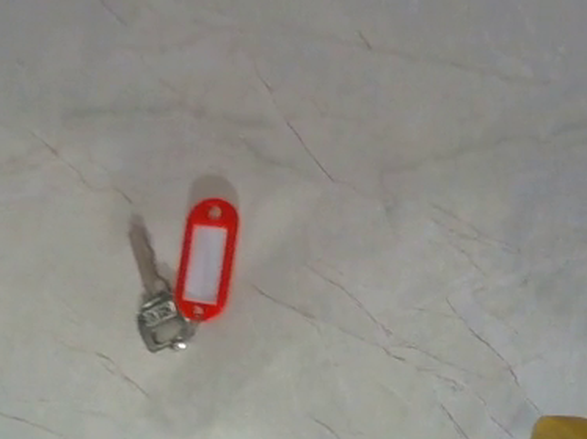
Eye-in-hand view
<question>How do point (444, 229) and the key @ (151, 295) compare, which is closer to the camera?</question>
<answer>point (444, 229)</answer>
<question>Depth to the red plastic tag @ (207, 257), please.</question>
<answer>24 centimetres</answer>
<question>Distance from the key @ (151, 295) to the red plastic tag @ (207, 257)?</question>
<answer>3 centimetres</answer>
